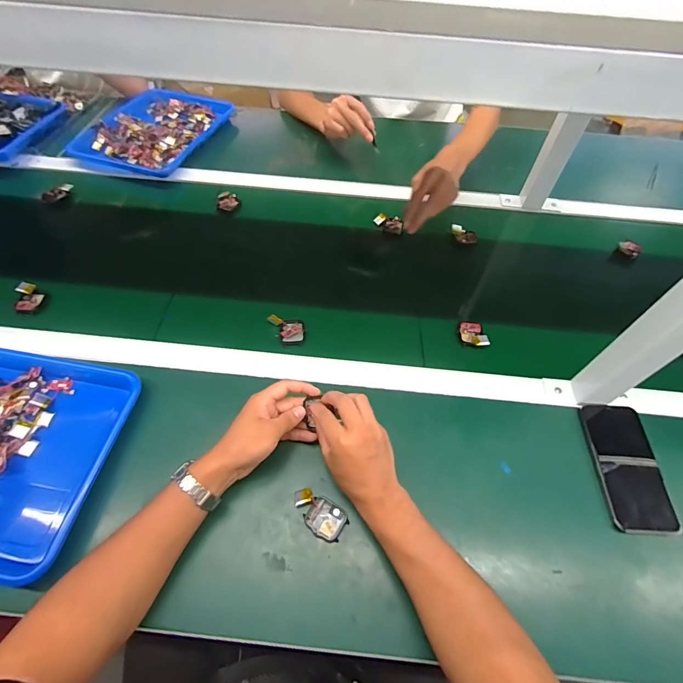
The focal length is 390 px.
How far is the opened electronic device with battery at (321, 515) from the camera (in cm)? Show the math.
Edge pixels: (294, 496), (343, 527)
Actual size ≈ 6.9 cm
Size in pixels = sqrt((343 - 294)^2 + (527 - 496)^2) = 58 px
Depth = focal length * actual size / size in pixels = 390 * 6.9 / 58 = 46.4 cm
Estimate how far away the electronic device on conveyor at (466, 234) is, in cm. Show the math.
Edge pixels: (451, 228), (477, 241)
Actual size ≈ 5.6 cm
Size in pixels = sqrt((477 - 451)^2 + (241 - 228)^2) = 29 px
Depth = focal length * actual size / size in pixels = 390 * 5.6 / 29 = 75.3 cm
